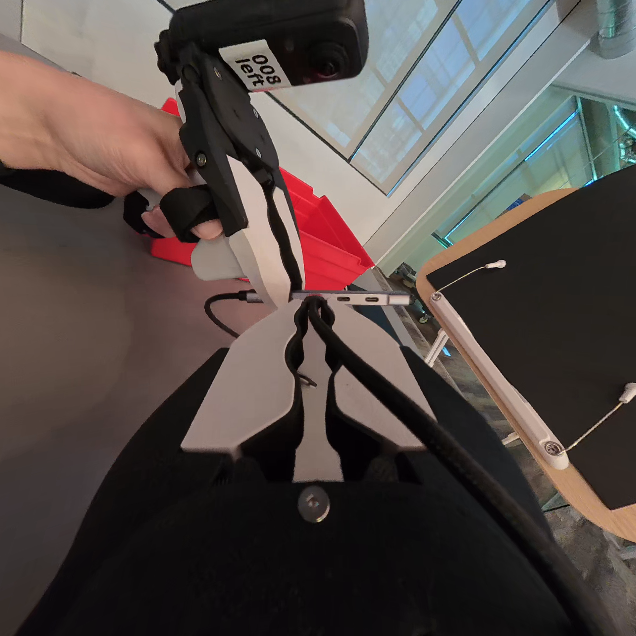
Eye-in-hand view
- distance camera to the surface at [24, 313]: 18.1 cm
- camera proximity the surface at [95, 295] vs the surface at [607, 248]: The surface at [95, 295]
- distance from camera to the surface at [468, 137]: 289.4 cm
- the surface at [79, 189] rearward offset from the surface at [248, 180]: 11.4 cm
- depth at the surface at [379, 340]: 10.0 cm
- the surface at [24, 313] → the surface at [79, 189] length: 15.7 cm
